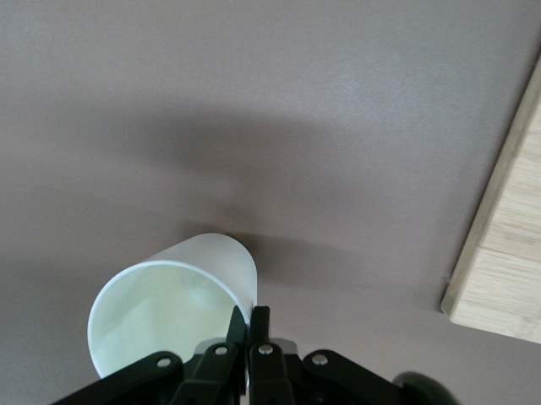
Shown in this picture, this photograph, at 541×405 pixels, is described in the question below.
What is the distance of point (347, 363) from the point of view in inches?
4.23

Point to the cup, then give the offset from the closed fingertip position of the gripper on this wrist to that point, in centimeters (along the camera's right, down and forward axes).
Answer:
(173, 312), offset (-5.0, 0.7, 3.7)

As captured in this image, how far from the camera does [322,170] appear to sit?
0.673 feet

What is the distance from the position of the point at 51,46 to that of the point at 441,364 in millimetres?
335

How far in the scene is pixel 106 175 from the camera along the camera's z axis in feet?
0.707

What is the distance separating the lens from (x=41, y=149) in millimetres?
214

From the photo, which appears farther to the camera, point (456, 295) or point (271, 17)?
point (456, 295)

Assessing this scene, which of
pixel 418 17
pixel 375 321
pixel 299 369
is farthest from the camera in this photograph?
pixel 375 321

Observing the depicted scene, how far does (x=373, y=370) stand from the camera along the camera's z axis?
0.785 ft

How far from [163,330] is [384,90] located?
0.189 metres

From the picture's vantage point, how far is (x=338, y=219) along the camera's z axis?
0.212 metres

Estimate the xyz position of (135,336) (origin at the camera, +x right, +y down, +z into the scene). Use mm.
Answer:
(-71, 69, 168)

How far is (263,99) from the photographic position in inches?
7.74

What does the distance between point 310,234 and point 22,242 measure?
0.672 ft

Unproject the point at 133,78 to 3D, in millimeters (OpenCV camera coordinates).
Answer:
(-85, -77, 199)

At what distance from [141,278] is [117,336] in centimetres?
3.3

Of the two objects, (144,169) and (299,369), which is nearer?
(299,369)

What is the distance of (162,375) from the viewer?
10.3cm
